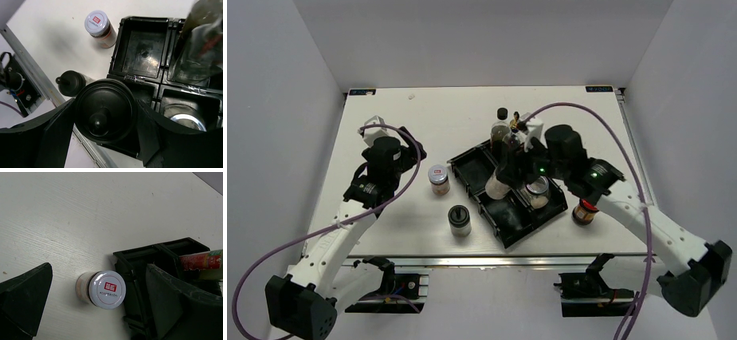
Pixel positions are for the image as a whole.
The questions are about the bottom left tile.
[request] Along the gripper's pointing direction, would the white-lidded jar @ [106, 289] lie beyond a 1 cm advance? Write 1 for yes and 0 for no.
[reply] 1
